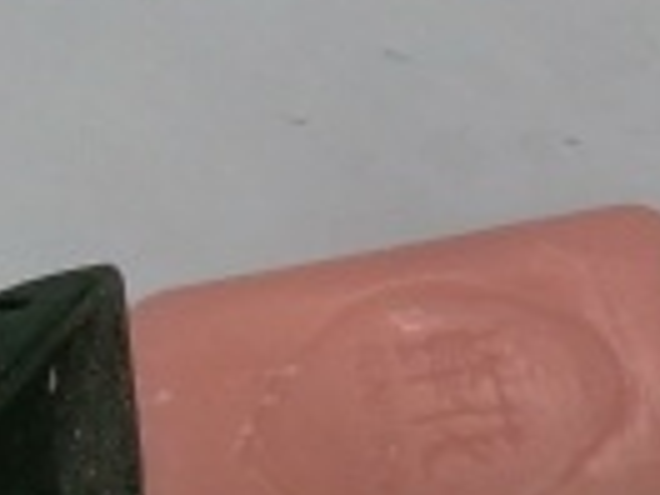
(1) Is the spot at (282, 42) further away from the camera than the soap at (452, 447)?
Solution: yes
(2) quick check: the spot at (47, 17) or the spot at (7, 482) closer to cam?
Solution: spot at (7, 482)
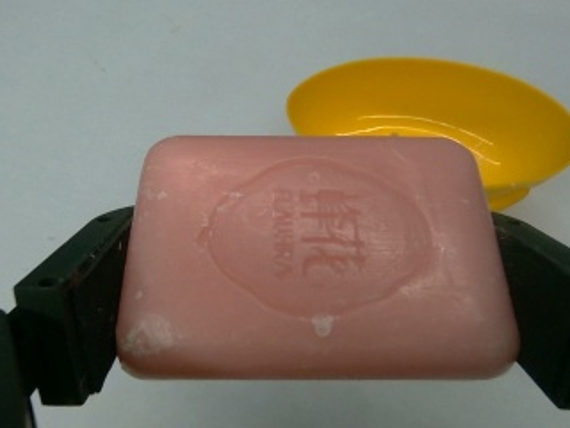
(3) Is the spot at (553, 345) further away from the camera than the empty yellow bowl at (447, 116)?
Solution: no
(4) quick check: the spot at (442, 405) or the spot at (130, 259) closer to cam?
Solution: spot at (130, 259)
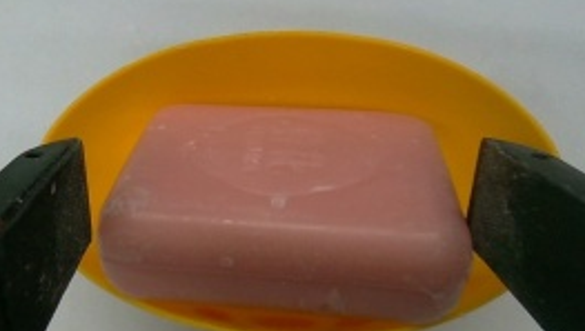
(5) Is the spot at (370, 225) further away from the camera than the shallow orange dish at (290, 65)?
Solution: no
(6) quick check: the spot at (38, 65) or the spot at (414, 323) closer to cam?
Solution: spot at (414, 323)
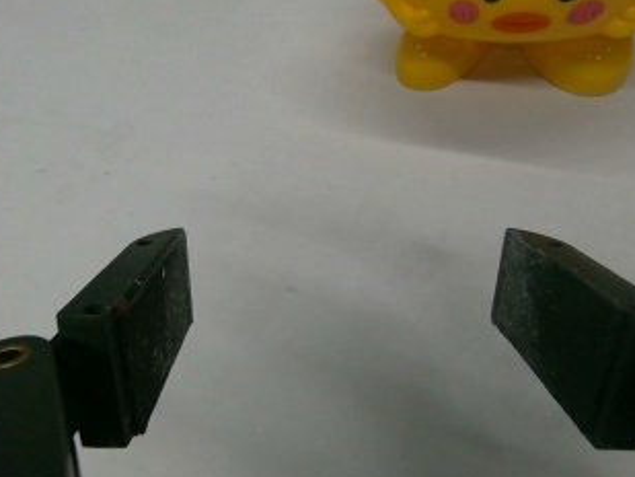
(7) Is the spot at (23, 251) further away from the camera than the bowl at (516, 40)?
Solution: yes
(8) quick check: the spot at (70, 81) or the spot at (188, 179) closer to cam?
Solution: spot at (188, 179)
